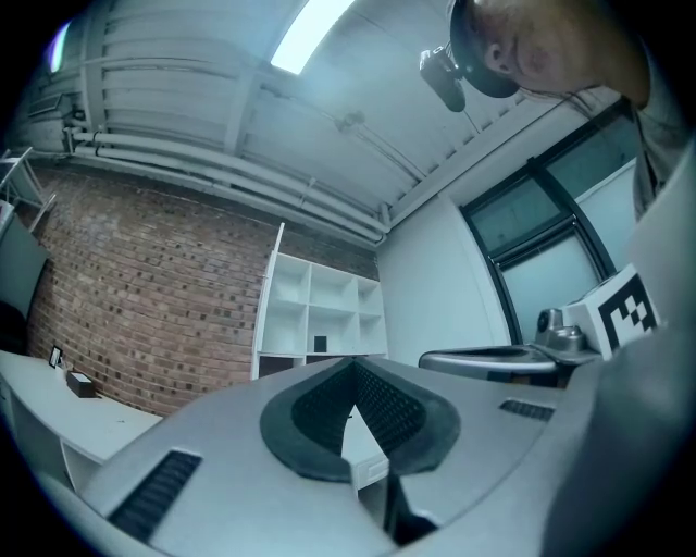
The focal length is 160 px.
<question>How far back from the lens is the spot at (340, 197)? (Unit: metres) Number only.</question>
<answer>1.801</answer>
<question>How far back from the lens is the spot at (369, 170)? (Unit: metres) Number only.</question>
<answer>1.507</answer>
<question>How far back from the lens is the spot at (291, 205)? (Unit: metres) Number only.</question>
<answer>1.479</answer>
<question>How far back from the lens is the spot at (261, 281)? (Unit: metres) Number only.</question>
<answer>1.209</answer>
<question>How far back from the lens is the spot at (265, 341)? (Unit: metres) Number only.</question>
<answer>0.992</answer>
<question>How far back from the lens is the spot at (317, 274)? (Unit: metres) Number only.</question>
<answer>1.326</answer>
